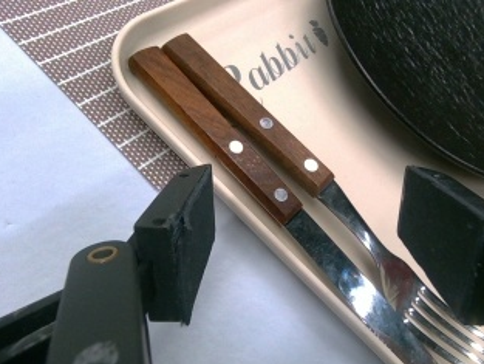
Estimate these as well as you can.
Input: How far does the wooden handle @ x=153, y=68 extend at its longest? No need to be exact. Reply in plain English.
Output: I make the wooden handle @ x=153, y=68 about 10 cm.
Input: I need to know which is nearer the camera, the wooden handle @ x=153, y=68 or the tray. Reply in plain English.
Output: The wooden handle is in front.
